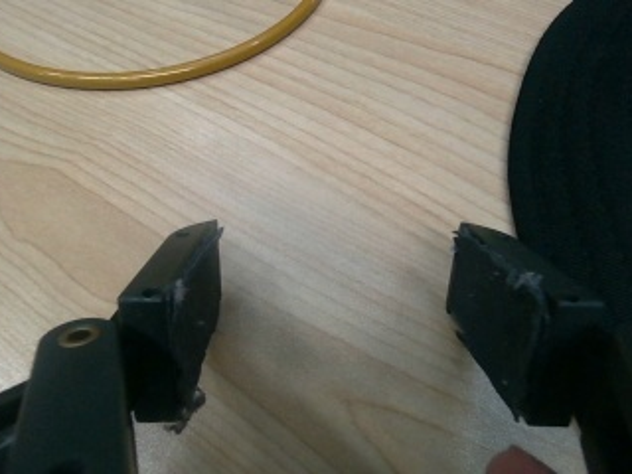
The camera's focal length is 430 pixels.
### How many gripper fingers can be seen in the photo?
Two gripper fingers can be seen.

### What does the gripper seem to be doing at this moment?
Hovering open, holding nothing

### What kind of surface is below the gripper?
It is a light surface with a wood-grain pattern.

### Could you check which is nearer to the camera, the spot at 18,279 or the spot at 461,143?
In this photo, of the spot at 18,279 and the spot at 461,143, the one closer to the camera is the spot at 18,279.

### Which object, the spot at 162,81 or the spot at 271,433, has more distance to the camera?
Between the spot at 162,81 and the spot at 271,433, the one lying at greater depth is the spot at 162,81.

